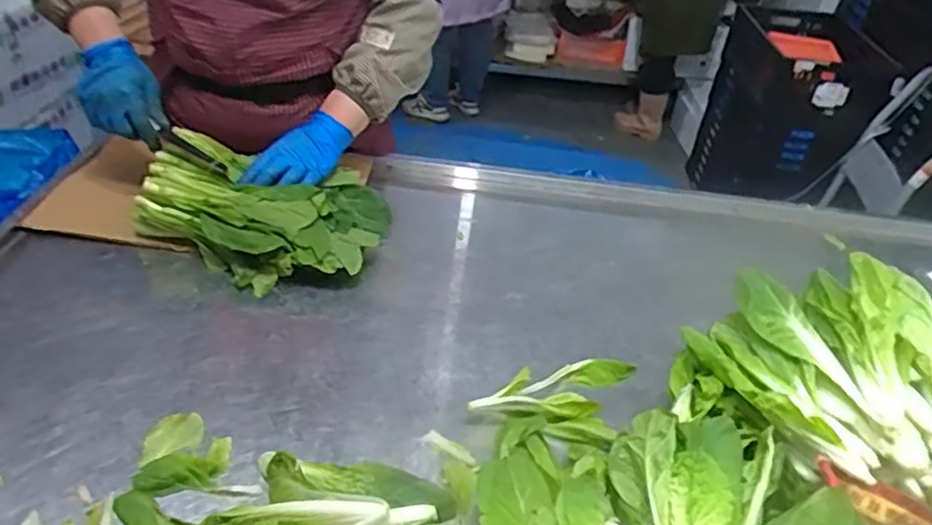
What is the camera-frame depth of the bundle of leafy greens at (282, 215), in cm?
93.9
